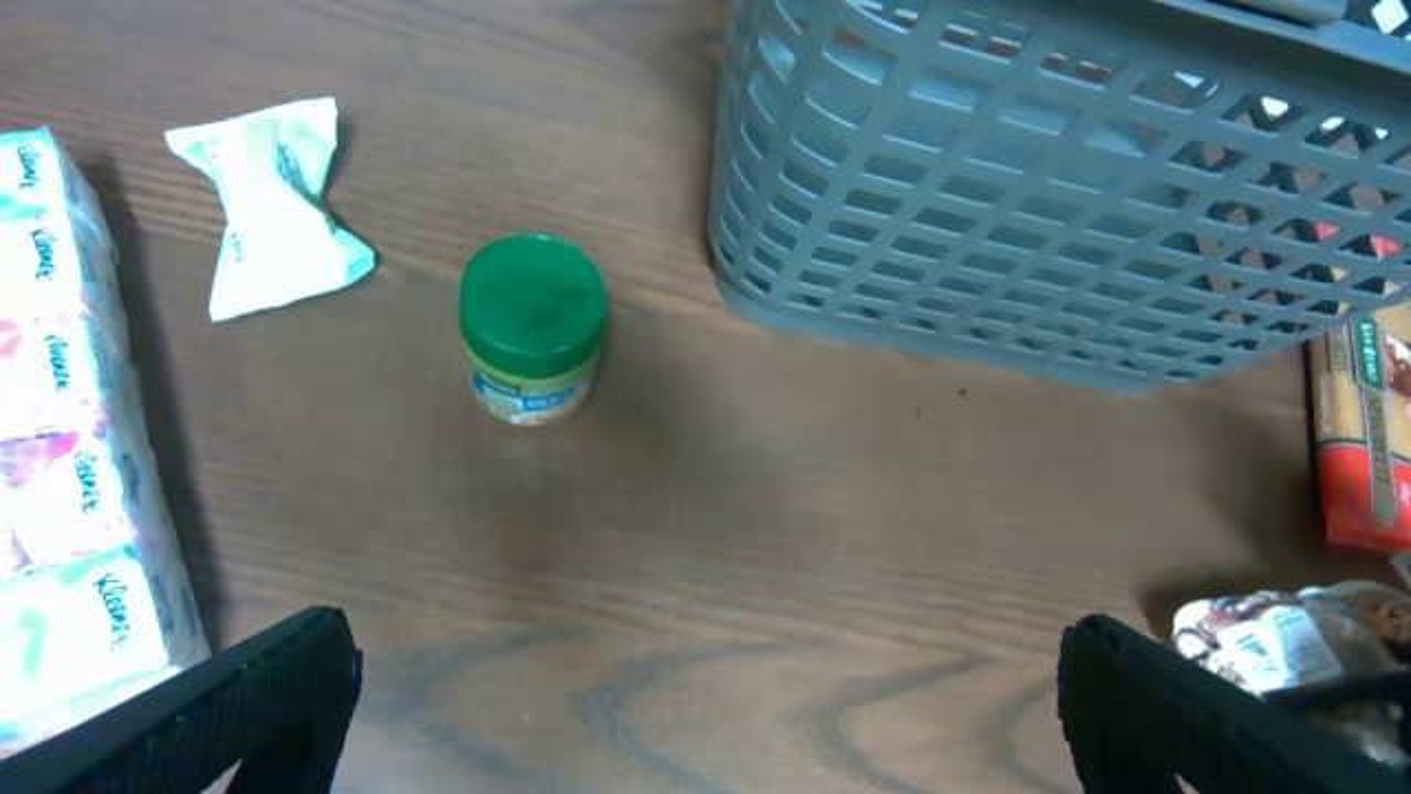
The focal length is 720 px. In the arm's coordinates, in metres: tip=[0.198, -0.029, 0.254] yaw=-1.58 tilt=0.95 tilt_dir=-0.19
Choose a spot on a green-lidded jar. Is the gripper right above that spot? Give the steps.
Green-lidded jar: pixel (532, 283)
Going straight down, the gripper lands at: (564, 727)
Offset right in the image ≈ -0.038 m
Offset up in the image ≈ 0.181 m
Image right, in the arm's axes = (cos(yaw), sin(yaw)) = (cos(-1.58), sin(-1.58)) = (-0.009, -1.000)
Image up, in the arm's axes = (-sin(yaw), cos(yaw)) = (1.000, -0.009)
Move = offset right * image right + offset up * image up = -0.038 * (-0.009, -1.000) + 0.181 * (1.000, -0.009) = (0.181, 0.036) m
New position = tip + move = (0.198, -0.029) + (0.181, 0.036) = (0.379, 0.007) m
Distance to move = sqrt(0.181^2 + 0.036^2) = 0.185 m
Lined up (within 0.02 m)? 0.185 >= 0.02, so no
